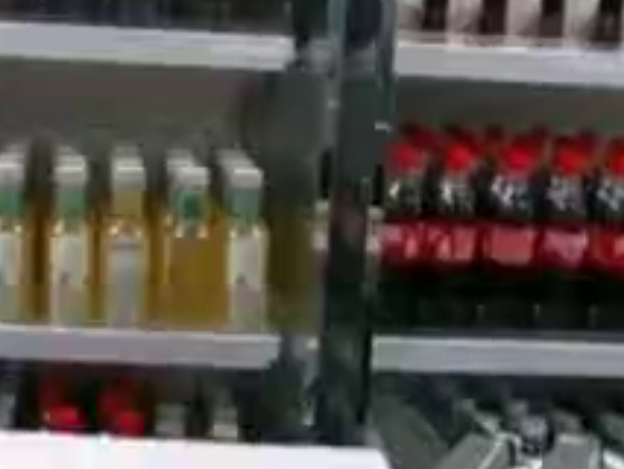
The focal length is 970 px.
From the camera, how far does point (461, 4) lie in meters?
1.244

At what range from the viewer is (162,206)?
1202 millimetres

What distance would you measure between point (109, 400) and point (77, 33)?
1.526ft

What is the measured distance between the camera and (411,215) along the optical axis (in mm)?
1239

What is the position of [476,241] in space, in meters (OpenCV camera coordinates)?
(0.195, 0.007, 1.266)

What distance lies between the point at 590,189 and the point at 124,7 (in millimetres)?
629

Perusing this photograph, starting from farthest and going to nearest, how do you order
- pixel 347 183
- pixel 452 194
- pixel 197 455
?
pixel 452 194
pixel 347 183
pixel 197 455

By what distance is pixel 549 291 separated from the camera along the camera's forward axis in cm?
130.2

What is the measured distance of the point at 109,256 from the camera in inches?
45.33

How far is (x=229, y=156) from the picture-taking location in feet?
4.150

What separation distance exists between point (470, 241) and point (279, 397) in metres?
0.306

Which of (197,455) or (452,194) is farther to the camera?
(452,194)

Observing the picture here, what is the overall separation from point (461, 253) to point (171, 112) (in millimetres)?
462

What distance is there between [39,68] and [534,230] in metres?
0.711

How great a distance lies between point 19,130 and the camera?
1364 millimetres

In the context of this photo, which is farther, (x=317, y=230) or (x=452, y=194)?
(x=452, y=194)

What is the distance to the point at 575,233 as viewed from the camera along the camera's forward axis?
129.1cm

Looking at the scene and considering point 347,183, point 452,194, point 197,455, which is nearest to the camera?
point 197,455

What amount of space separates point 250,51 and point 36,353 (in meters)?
0.440

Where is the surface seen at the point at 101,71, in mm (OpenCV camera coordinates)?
(-310, -238, 1381)

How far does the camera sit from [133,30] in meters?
1.114

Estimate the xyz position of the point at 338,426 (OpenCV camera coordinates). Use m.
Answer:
(0.023, 0.214, 1.124)

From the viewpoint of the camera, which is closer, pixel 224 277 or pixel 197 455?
pixel 197 455
